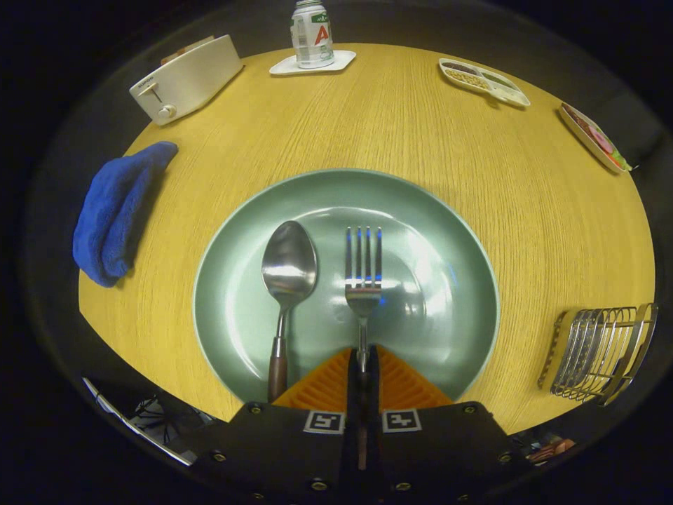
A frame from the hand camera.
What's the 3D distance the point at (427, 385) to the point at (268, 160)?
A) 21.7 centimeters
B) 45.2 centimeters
A
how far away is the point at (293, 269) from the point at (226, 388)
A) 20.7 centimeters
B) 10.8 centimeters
B
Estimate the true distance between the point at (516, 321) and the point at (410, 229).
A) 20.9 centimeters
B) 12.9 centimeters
B
